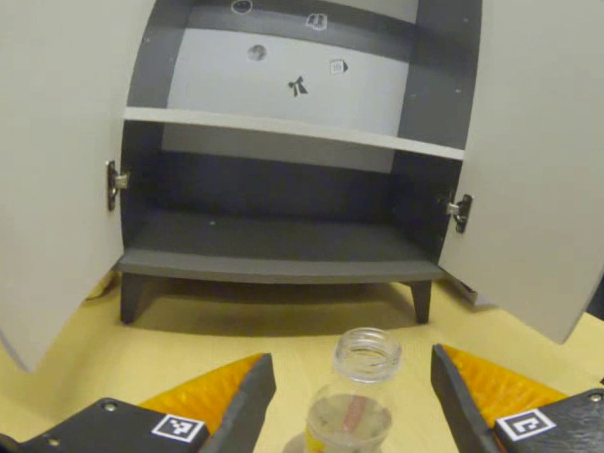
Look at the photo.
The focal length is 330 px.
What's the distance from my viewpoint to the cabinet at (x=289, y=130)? 362mm
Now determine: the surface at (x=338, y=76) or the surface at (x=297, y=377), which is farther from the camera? the surface at (x=338, y=76)
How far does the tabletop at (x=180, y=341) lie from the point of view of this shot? 420mm
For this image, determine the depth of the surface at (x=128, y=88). 311mm
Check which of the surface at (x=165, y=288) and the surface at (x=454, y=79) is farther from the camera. the surface at (x=165, y=288)
